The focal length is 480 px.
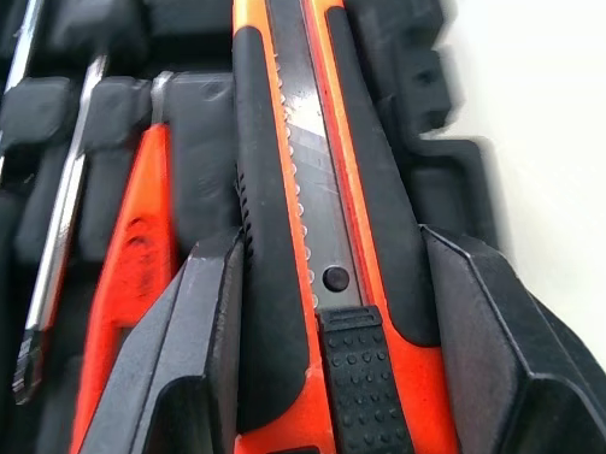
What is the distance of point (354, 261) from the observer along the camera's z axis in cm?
10.2

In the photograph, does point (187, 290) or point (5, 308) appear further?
point (5, 308)

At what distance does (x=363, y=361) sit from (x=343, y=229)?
0.030 m

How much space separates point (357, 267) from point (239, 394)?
3.5cm

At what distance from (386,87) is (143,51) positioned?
0.234 ft

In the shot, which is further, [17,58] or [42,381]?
[17,58]

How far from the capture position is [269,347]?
0.090m

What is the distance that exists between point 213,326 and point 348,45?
0.089 metres

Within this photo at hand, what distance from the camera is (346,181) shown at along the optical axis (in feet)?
0.362

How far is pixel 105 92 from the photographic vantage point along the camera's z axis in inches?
4.81

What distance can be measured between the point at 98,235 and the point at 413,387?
0.251 feet

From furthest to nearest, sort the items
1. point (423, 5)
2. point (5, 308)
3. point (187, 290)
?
point (423, 5) → point (5, 308) → point (187, 290)

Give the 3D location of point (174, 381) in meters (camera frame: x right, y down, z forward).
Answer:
(-0.016, 0.020, 0.061)

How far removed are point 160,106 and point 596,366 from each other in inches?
4.18

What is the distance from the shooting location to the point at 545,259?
116mm

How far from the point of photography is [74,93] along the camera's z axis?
12.4cm

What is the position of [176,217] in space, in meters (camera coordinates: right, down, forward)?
(-0.028, -0.002, 0.106)

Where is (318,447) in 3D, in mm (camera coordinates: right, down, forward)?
(3, 38, 83)

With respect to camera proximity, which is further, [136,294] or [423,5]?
[423,5]

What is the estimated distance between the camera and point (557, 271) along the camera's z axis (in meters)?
0.115

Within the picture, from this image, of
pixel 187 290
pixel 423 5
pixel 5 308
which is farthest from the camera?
pixel 423 5

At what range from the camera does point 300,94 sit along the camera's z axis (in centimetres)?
12.2

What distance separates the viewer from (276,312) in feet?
0.305
